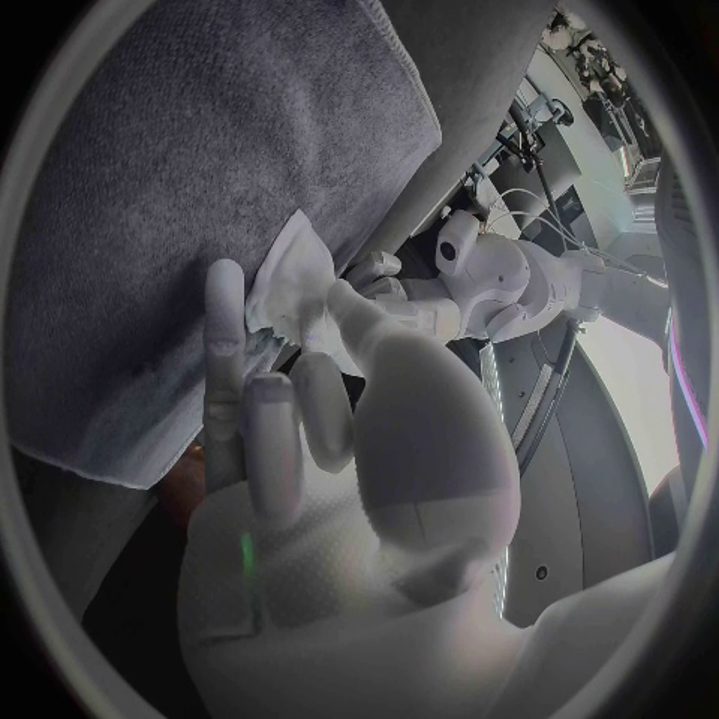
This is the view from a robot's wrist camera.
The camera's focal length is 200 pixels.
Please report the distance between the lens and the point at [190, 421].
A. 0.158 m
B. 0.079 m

A

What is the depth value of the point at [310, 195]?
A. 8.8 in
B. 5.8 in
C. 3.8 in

C

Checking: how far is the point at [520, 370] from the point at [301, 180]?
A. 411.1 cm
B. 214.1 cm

B

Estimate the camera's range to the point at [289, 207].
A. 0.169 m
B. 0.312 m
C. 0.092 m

C

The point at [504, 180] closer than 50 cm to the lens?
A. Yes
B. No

B

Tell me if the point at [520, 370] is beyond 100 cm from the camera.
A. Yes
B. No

A

